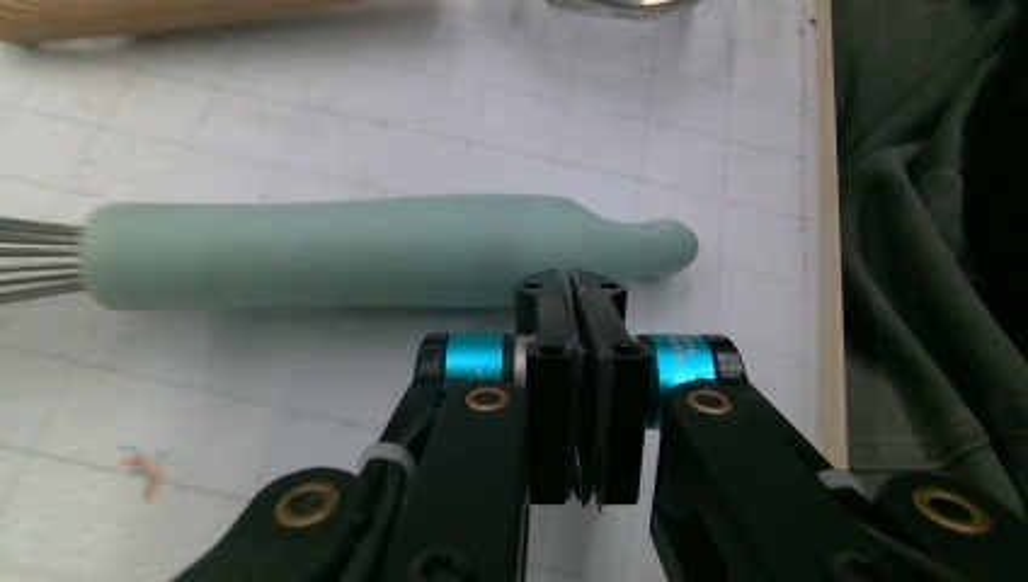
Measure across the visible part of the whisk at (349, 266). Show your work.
Physical size ≈ 2.2 cm
Edges: (349, 202), (349, 306)
Size in the image = 306 - 202 = 104 px
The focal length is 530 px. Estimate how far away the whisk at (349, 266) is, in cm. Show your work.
Depth = focal length × physical size / size in the image = 530 × 2.2 / 104 = 11.2 cm
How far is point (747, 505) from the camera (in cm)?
5.4
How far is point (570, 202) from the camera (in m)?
0.102
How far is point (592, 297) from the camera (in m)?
0.088
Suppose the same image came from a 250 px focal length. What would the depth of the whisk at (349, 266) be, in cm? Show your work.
Depth = focal length × physical size / size in the image = 250 × 2.2 / 104 = 5.3 cm
